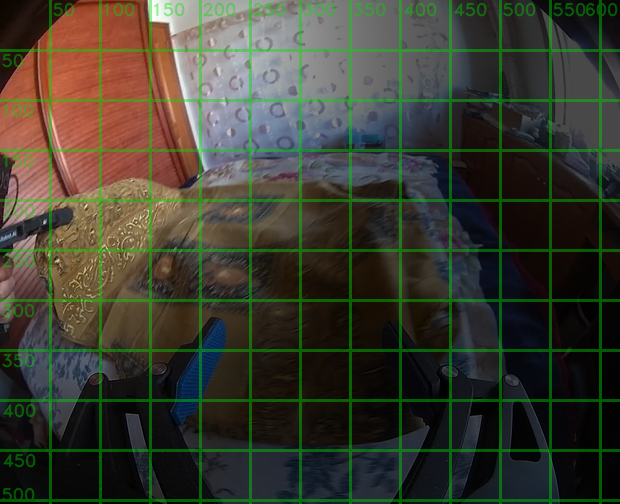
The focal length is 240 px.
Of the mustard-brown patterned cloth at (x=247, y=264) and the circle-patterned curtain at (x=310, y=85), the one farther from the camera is the circle-patterned curtain.
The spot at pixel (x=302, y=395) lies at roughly 5.2 inches from the camera.
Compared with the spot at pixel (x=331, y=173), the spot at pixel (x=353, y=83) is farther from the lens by 15.5 inches.
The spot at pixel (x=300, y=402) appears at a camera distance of 5.1 inches.
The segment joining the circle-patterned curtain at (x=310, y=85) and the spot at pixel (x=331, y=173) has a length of 42.8 inches.
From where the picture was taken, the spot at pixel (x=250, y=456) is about 4.3 inches away.
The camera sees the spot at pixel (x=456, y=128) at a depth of 59.9 inches.
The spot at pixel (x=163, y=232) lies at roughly 12.3 inches from the camera.
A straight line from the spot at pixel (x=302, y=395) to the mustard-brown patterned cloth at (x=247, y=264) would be 5.1 inches long.
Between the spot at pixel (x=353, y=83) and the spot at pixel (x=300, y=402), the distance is 80.9 inches.
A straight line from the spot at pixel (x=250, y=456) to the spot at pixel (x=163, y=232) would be 12.3 inches long.
